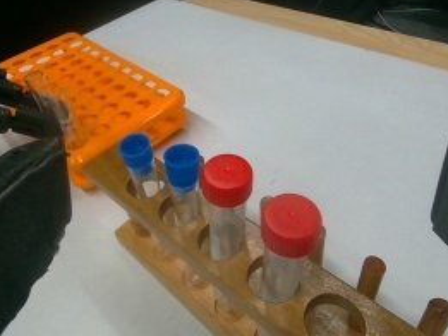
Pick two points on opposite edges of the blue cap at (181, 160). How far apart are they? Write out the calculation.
Physical size ~ 2.0 cm
Opposite edges: (181, 144), (181, 189)
Size in the image = 189 - 144 = 45 px
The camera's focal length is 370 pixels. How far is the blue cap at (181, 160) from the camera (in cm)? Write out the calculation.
Distance from the camera = focal length * physical size / size in the image = 370 * 2.0 / 45 = 16.4 cm
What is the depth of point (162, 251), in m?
0.258
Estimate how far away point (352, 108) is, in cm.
37.5
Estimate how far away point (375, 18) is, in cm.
185.1
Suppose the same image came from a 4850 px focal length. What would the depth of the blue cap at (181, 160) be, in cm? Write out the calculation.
Distance from the camera = focal length * physical size / size in the image = 4850 * 2.0 / 45 = 215.6 cm
